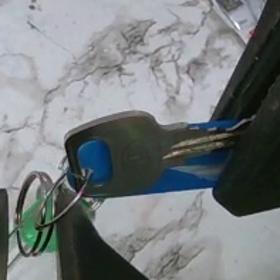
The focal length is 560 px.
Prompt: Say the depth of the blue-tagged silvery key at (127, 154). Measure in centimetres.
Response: About 11.8 centimetres

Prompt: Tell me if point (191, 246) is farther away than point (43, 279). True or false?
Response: True

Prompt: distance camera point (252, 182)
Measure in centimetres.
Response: About 12.3 centimetres

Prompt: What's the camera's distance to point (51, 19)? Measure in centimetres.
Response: About 40.3 centimetres

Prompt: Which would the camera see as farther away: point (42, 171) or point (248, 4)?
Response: Point (248, 4)

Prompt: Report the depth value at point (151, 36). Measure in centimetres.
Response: About 44.7 centimetres

